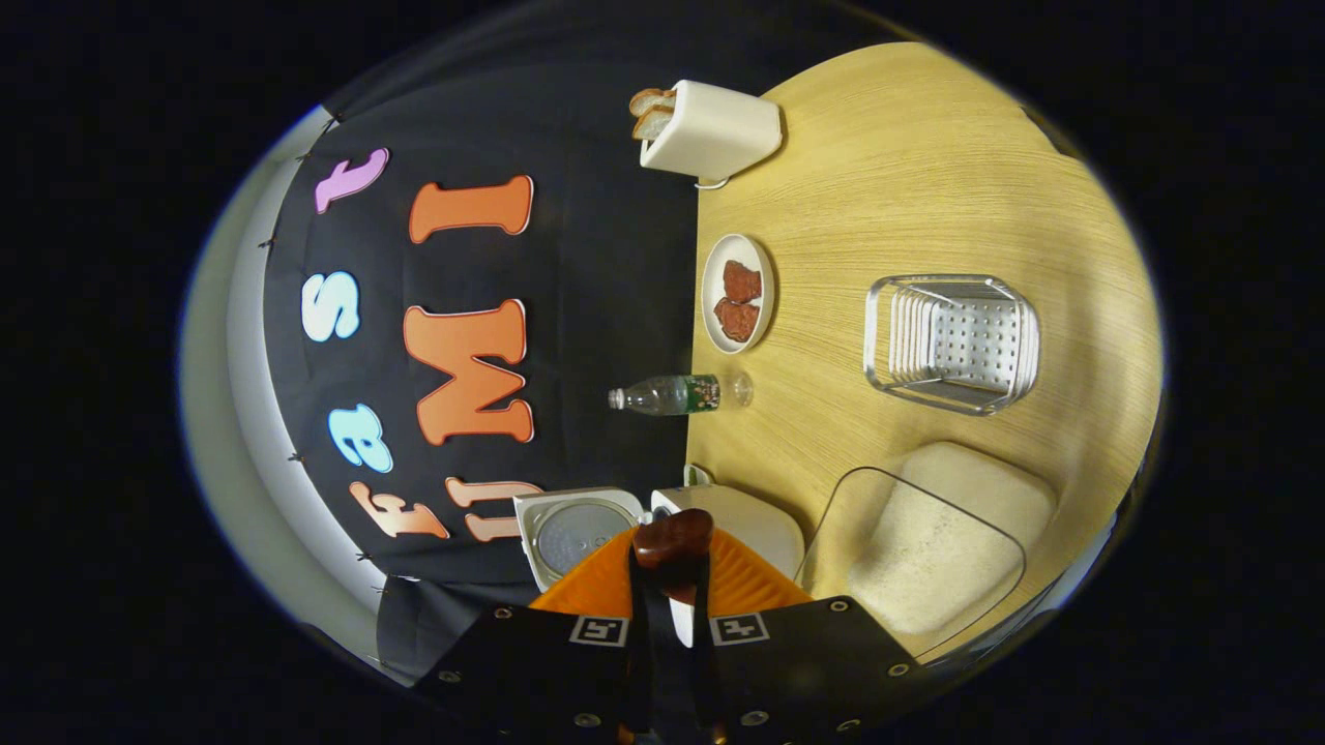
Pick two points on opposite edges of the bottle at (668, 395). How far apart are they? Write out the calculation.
Physical size ≈ 21.7 cm
Edges: (608, 398), (751, 392)
Apparent size = √((751 - 608)² + (398 - 392)²) = 143 px
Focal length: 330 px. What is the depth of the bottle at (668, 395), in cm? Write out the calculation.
Distance = focal length × physical size / apparent size = 330 × 21.7 / 143 = 50.1 cm
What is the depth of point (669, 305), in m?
0.768
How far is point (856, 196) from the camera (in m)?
0.253
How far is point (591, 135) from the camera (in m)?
0.571
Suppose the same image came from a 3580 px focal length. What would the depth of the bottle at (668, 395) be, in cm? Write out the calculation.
Distance = focal length × physical size / apparent size = 3580 × 21.7 / 143 = 543.3 cm
